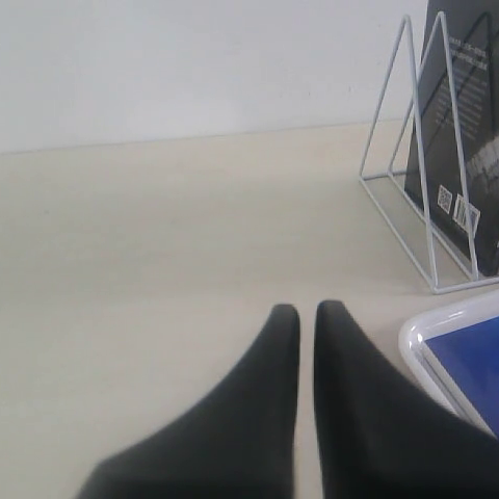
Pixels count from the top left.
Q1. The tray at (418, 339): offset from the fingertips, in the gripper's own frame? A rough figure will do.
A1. right by 0.08m, down by 0.13m, forward by 0.21m

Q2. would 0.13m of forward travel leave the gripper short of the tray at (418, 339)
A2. yep

